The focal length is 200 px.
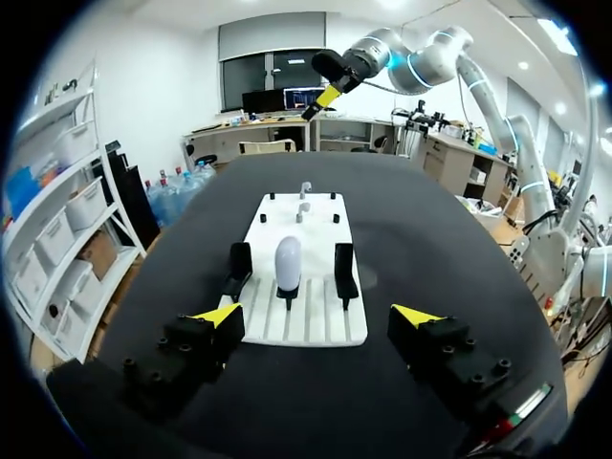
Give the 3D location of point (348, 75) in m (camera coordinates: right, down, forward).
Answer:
(0.061, -0.292, 0.283)

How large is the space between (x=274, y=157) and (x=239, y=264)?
1.744 ft

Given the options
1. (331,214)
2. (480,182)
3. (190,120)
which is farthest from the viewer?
(190,120)

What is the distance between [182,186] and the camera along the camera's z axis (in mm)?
1429

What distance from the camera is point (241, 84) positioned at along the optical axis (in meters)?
2.203

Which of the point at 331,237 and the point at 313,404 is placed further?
the point at 331,237

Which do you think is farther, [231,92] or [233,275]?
[231,92]

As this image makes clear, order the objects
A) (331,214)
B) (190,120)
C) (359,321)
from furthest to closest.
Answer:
(190,120) > (331,214) > (359,321)

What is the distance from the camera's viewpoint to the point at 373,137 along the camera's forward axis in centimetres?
234.6

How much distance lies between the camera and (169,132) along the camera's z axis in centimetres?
170.8

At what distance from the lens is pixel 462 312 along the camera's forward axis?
0.188 m

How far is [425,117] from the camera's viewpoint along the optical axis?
153.6cm

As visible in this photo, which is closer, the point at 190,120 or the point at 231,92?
the point at 190,120

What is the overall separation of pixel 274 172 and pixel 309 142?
185.4 cm

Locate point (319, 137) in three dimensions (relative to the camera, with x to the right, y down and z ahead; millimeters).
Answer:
(58, -1242, 2390)

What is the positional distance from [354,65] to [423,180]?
1.220 ft

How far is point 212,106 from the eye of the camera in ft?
7.500

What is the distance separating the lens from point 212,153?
2.623m

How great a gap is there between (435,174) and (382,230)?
1.752m

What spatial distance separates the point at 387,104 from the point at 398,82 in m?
2.458

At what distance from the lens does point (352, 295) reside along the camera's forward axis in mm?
187

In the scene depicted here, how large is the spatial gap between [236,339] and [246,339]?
94 millimetres

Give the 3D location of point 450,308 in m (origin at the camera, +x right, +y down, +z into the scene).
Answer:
(0.167, 0.092, 0.195)
